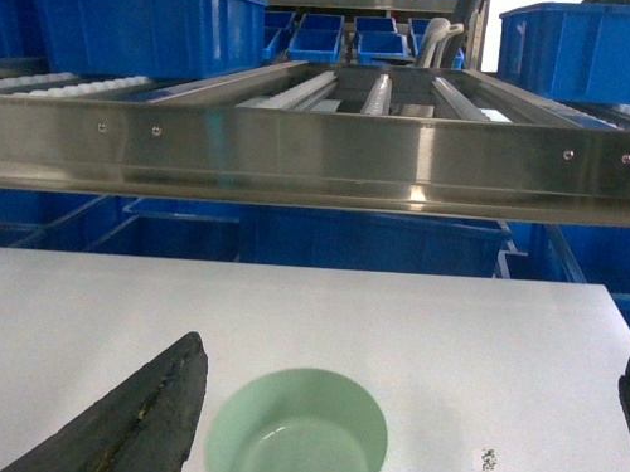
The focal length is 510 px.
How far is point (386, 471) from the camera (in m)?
0.367
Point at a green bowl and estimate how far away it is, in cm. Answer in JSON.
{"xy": [295, 443], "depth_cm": 38.3}
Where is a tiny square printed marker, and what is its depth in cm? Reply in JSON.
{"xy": [486, 460], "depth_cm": 38.0}
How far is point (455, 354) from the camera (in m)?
0.486
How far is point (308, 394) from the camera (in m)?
0.392
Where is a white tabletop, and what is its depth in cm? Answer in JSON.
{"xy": [486, 344], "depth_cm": 50.1}
